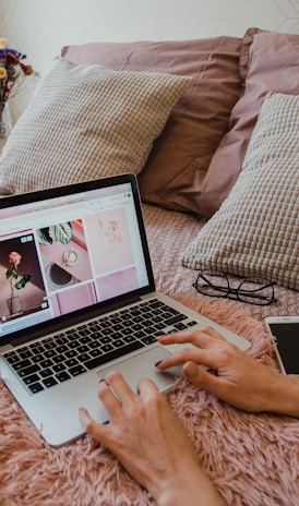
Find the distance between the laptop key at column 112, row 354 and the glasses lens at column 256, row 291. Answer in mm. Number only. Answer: 308
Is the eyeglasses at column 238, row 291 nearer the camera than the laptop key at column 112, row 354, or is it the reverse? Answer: laptop key
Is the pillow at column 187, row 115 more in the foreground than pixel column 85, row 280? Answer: No
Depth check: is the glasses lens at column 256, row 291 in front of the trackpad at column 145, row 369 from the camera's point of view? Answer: No
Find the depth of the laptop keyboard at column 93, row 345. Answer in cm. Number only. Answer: 103.7
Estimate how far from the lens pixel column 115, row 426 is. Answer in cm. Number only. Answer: 88.2
